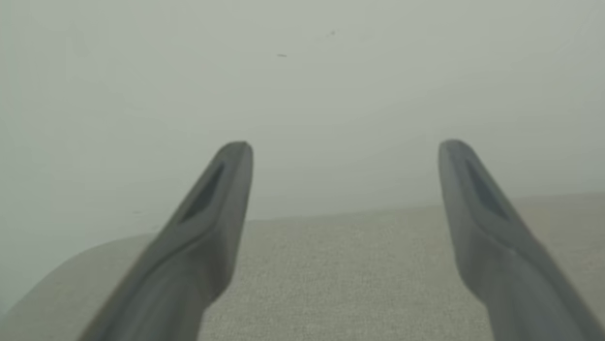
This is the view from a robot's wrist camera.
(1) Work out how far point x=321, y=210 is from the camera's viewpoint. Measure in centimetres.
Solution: roughly 75.8 cm
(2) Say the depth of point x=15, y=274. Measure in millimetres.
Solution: roughly 893 mm
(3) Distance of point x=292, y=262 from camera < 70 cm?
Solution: yes
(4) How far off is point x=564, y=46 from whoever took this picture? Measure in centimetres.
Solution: roughly 60.9 cm
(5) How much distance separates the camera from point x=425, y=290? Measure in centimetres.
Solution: roughly 38.9 cm
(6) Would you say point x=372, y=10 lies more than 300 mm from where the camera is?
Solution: yes
